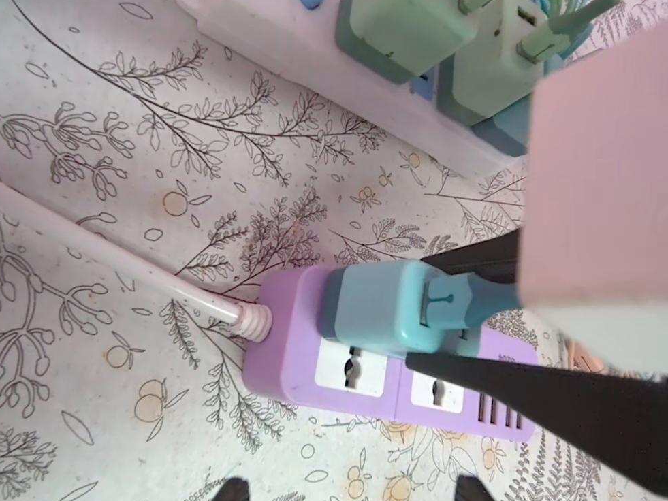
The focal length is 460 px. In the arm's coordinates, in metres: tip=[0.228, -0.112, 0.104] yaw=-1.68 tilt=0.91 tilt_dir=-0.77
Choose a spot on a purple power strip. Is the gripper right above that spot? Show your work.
Purple power strip: pixel (280, 360)
Going straight down, the gripper lands at: (203, 427)
Error right in the image ≈ 0.018 m
Error up in the image ≈ 0.022 m
Image right, in the arm's axes = (cos(yaw), sin(yaw)) = (cos(-1.68), sin(-1.68)) = (-0.109, -0.994)
Image up, in the arm's axes = (-sin(yaw), cos(yaw)) = (0.994, -0.109)
Move = error right * image right + error up * image up = 0.018 * (-0.109, -0.994) + 0.022 * (0.994, -0.109) = (0.020, -0.020) m
New position = tip + move = (0.228, -0.112) + (0.020, -0.020) = (0.248, -0.132) m
Distance to move = sqrt(0.020^2 + (-0.020)^2) = 0.028 m
Lined up (within 0.02 m)? 0.028 >= 0.02, so no
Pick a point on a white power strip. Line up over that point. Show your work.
White power strip: pixel (244, 5)
Going straight down, the gripper lands at: (203, 427)
Error right in the image ≈ -0.005 m (measured in the arm's xy plane; from this camera angle, the point appears right of the landing spot)
Error up in the image ≈ 0.142 m
Image right, in the arm's axes = (cos(yaw), sin(yaw)) = (cos(-1.68), sin(-1.68)) = (-0.109, -0.994)
Image up, in the arm's axes = (-sin(yaw), cos(yaw)) = (0.994, -0.109)
Move = error right * image right + error up * image up = -0.005 * (-0.109, -0.994) + 0.142 * (0.994, -0.109) = (0.142, -0.011) m
New position = tip + move = (0.228, -0.112) + (0.142, -0.011) = (0.370, -0.123) m
Distance to move = sqrt(0.142^2 + (-0.011)^2) = 0.142 m
Lined up before moving (within 0.02 m)? 0.142 >= 0.02, so no
